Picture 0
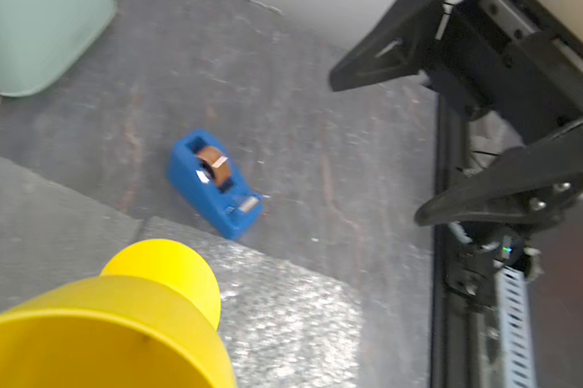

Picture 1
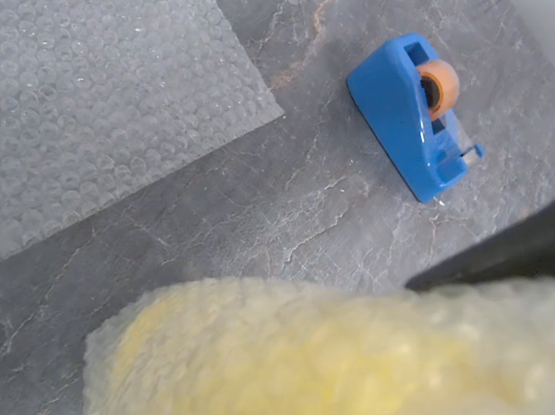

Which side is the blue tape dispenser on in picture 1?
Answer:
right
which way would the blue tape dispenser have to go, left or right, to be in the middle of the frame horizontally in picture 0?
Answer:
right
